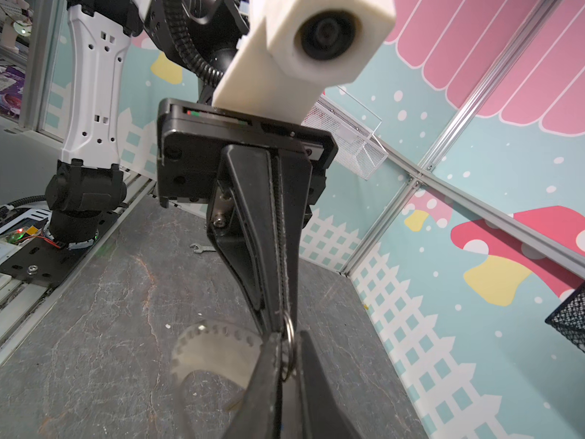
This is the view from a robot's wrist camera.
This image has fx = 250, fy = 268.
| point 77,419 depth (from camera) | 27.1 cm. |
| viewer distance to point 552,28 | 63.6 cm. |
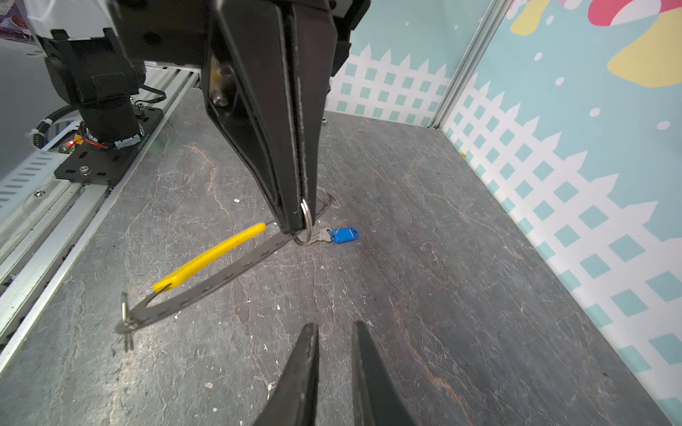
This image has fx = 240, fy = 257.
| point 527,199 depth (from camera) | 52.2 cm. |
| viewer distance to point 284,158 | 9.2 cm. |
